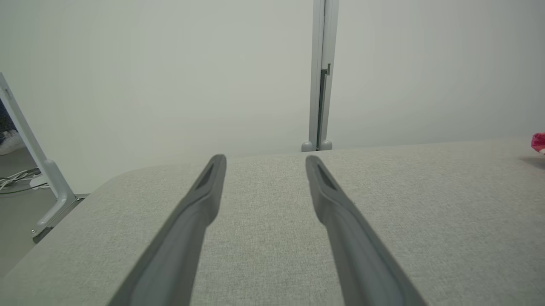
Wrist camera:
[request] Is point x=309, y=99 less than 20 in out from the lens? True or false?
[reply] false
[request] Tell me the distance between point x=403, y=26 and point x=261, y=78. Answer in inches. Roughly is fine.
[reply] They're about 17 in apart.
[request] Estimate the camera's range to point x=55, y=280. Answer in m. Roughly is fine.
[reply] It's about 0.22 m away.
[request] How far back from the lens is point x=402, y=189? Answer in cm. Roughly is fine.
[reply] Around 30 cm.
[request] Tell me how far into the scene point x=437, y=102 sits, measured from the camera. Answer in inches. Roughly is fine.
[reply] 28 in.
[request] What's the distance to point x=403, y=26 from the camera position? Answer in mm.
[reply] I'd say 594 mm.
